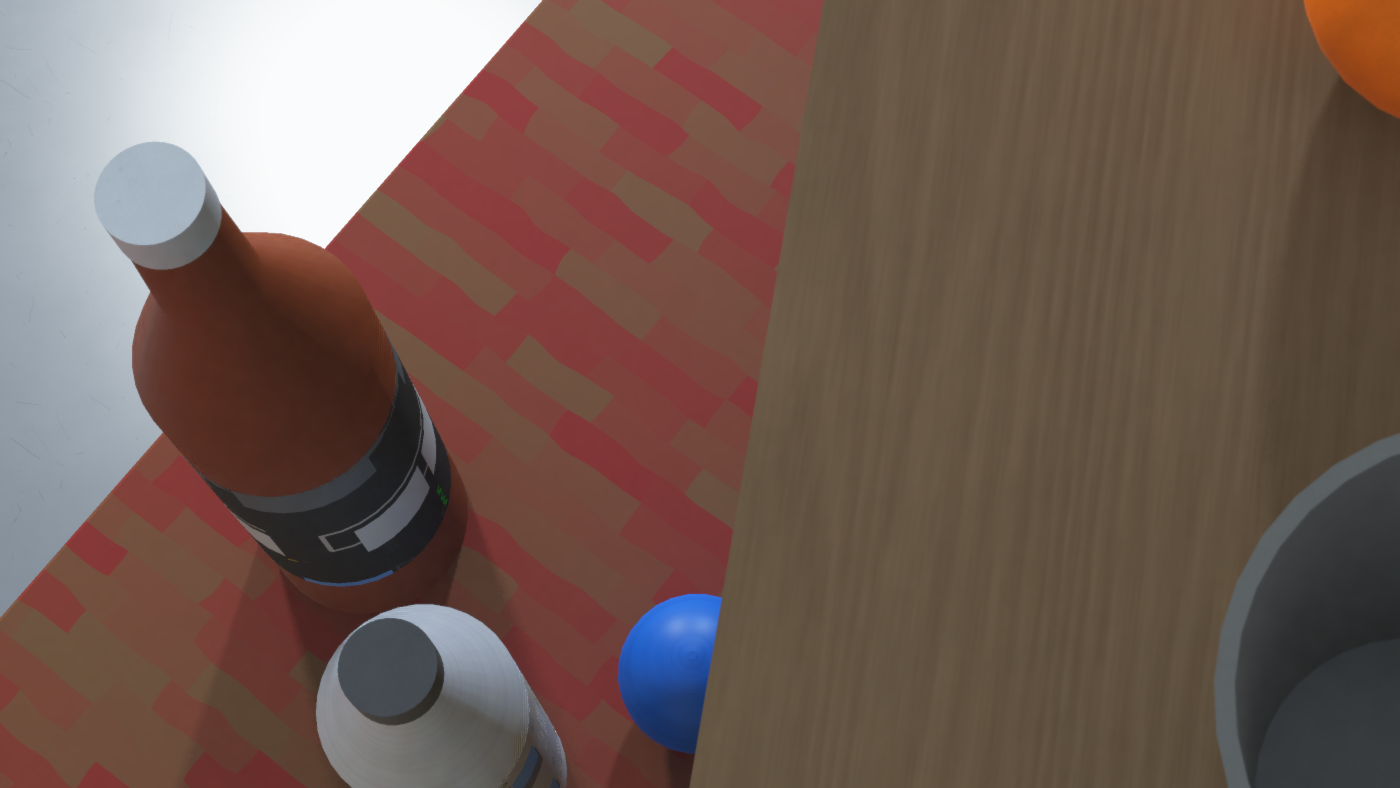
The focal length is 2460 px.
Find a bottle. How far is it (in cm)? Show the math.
Pixel: (433, 707)
Edge pixels: (317, 696), (535, 696)
Span in pixels = 535 − 317 = 218 px
Physical span ≈ 7.0 cm
Distance from the camera = focal length × physical span ÷ span in pixels = 2460 × 7.0 ÷ 218 = 79.0 cm
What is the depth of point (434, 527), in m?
0.884
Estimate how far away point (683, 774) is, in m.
0.893
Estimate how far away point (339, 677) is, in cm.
73.2
